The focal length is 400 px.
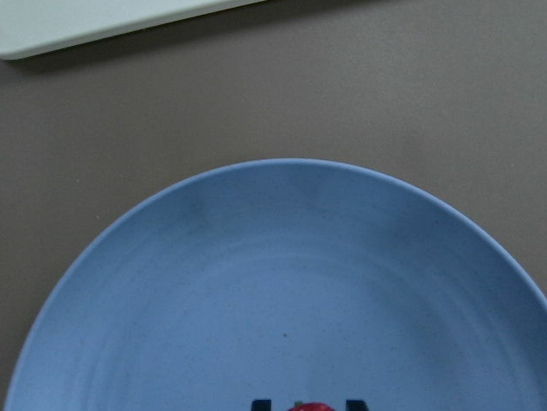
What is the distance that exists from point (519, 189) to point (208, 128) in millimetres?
154

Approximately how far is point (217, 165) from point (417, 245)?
0.338ft

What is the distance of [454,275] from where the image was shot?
0.165 meters

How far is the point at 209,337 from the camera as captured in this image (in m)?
0.181

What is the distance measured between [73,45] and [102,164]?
0.073 meters

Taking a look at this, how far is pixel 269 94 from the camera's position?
8.24 inches

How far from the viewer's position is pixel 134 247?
0.174 m

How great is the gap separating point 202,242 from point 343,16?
142mm

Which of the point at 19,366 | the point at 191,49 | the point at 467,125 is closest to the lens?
the point at 19,366

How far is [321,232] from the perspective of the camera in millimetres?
182

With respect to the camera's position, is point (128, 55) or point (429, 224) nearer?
point (429, 224)

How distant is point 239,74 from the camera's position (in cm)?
21.3

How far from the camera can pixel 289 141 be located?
0.664 feet

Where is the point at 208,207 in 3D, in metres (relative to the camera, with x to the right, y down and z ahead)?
(-0.029, 0.001, 0.178)

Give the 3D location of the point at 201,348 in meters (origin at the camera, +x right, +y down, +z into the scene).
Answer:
(-0.032, 0.064, 0.181)

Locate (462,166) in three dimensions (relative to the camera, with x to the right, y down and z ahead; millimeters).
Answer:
(91, -19, 191)

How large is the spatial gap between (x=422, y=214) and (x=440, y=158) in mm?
44

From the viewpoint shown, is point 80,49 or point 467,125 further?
point 80,49

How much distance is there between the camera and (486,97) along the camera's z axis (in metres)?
0.198

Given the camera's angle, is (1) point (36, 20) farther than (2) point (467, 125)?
Yes

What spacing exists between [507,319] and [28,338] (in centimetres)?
19.1

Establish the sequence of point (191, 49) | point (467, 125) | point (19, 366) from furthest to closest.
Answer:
1. point (191, 49)
2. point (467, 125)
3. point (19, 366)

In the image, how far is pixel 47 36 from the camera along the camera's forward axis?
0.227m
